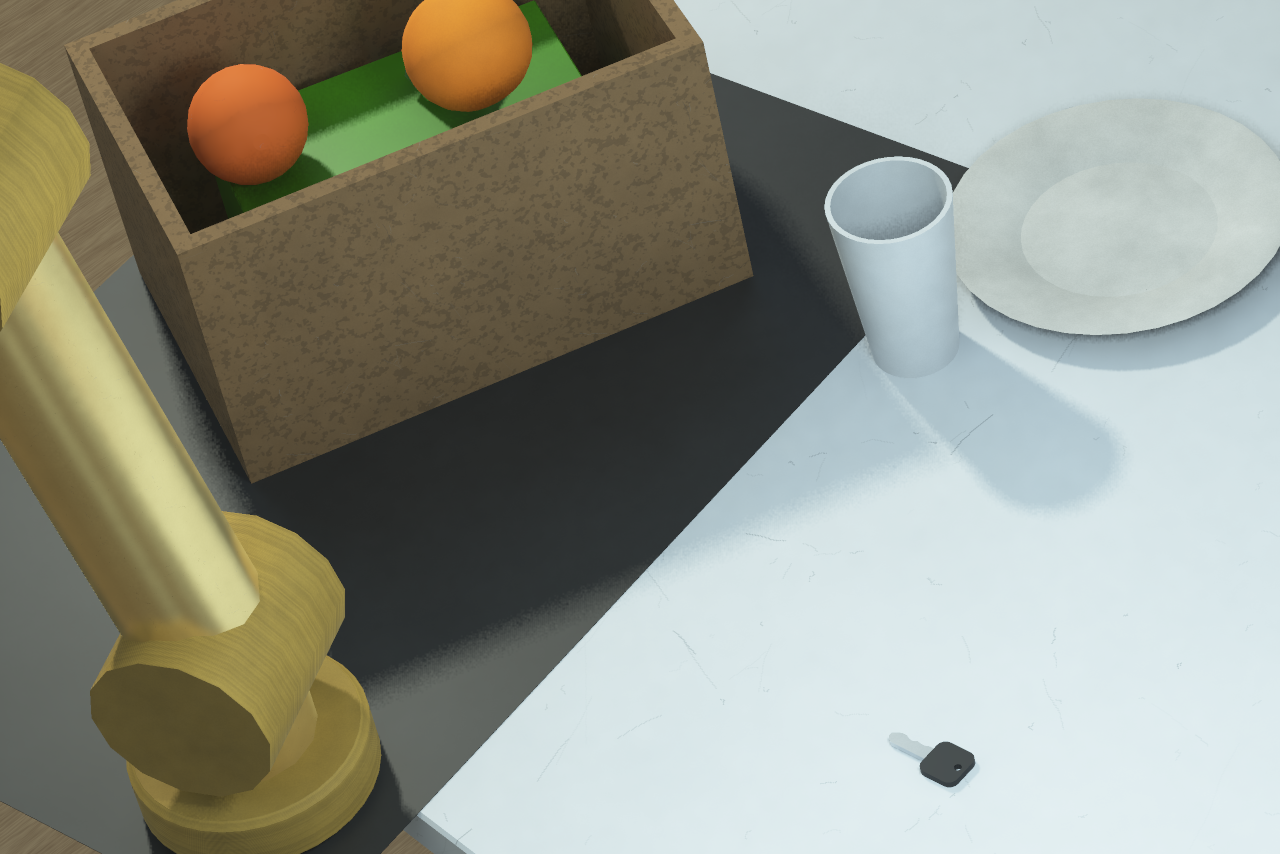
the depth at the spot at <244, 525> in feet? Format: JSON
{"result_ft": 8.0}
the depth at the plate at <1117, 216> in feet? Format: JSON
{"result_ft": 8.8}
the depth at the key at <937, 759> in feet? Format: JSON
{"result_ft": 8.0}
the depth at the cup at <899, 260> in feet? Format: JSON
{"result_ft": 8.4}
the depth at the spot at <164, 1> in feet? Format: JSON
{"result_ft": 13.4}
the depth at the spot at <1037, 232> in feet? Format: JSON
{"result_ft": 8.8}
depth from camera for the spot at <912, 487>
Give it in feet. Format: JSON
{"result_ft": 8.4}
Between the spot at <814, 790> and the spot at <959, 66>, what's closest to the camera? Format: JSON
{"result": "spot at <814, 790>"}
